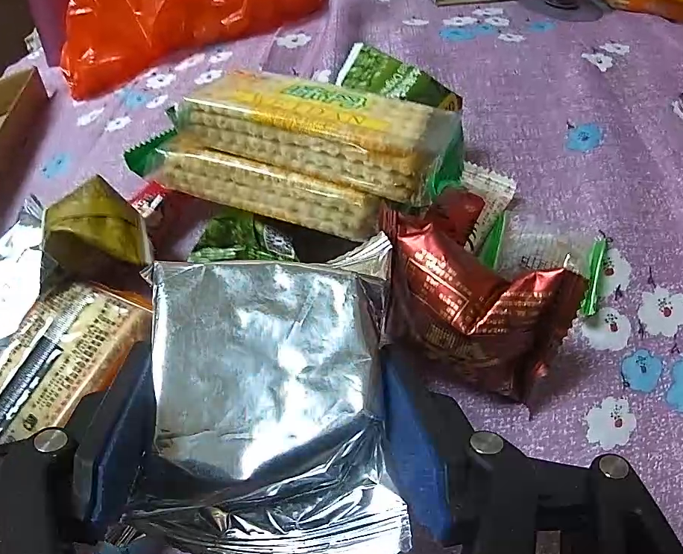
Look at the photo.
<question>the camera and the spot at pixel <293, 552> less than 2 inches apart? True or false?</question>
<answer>false</answer>
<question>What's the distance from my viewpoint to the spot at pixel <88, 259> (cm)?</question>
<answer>16.9</answer>
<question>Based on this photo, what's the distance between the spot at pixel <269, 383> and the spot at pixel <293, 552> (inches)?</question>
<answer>1.6</answer>
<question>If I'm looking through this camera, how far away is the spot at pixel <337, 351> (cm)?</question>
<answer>10.7</answer>
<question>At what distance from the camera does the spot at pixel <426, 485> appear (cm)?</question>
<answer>8.1</answer>
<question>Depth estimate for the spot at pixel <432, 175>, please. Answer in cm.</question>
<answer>14.8</answer>
